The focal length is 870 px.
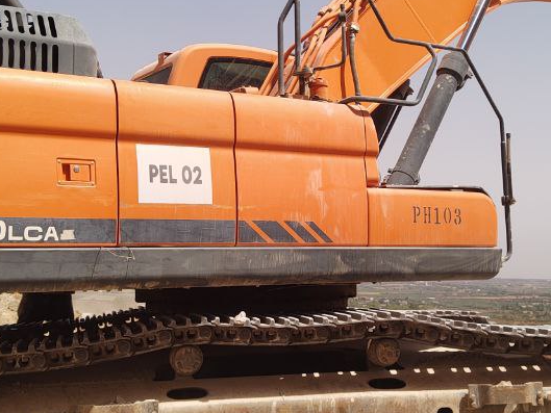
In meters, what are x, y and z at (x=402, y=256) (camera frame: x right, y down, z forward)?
(0.68, 0.27, 4.65)

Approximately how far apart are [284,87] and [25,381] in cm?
207

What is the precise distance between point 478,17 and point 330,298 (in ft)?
7.43

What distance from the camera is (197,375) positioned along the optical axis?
476cm

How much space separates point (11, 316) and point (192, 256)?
13.2 metres

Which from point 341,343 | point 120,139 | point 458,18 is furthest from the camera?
point 458,18

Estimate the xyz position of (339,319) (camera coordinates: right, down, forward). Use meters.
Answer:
(0.33, 0.58, 4.48)

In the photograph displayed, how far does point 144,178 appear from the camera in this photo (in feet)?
13.5

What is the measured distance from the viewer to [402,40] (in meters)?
5.07

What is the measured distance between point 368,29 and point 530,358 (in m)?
2.26

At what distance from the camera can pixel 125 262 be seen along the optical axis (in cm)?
404

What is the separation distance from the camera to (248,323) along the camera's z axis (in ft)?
13.8

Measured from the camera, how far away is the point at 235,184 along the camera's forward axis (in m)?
4.28

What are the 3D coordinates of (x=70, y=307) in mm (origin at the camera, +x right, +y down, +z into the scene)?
(-1268, 623, 5396)

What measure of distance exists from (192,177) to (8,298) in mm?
13929

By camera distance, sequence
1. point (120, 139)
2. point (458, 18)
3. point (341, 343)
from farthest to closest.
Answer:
point (458, 18) > point (341, 343) > point (120, 139)

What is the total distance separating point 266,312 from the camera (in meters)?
4.81

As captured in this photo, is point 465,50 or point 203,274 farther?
point 465,50

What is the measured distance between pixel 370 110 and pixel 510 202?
3.26 ft

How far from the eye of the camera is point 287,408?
4475mm

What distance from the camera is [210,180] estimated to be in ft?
13.9

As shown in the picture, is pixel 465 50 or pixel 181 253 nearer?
pixel 181 253
